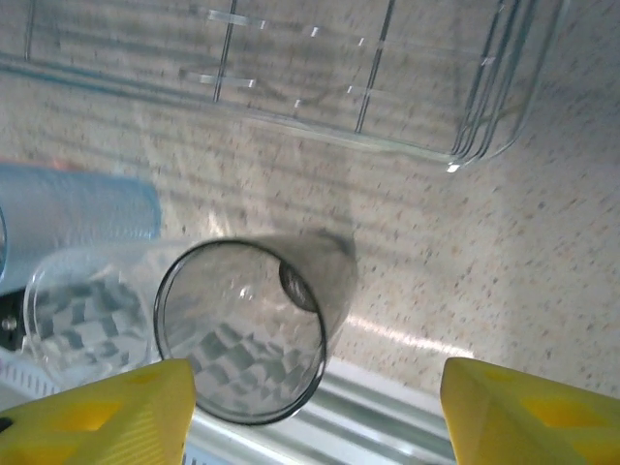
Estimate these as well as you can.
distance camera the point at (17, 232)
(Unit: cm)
about 20.3 centimeters

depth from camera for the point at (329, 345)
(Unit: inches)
about 6.3 inches

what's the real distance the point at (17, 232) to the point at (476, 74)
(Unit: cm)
about 29.0 centimeters

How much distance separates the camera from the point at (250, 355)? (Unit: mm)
about 200 millimeters

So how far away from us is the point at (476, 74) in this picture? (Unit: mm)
about 247 millimeters

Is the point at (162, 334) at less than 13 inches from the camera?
yes

